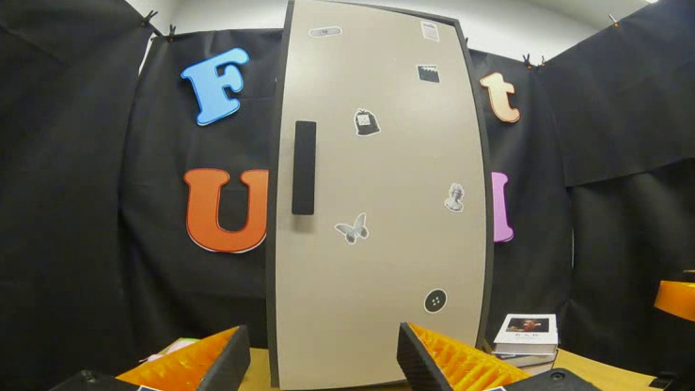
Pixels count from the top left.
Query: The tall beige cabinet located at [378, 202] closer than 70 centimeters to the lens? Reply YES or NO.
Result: YES.
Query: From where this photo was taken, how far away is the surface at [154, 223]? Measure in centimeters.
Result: 80.9 centimeters.
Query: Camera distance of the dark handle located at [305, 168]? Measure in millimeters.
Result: 423 millimeters.
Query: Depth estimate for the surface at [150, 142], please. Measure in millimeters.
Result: 838 millimeters.
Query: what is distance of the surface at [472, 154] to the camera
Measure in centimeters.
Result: 48.7 centimeters.
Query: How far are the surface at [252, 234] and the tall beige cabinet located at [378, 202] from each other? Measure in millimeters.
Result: 530 millimeters.
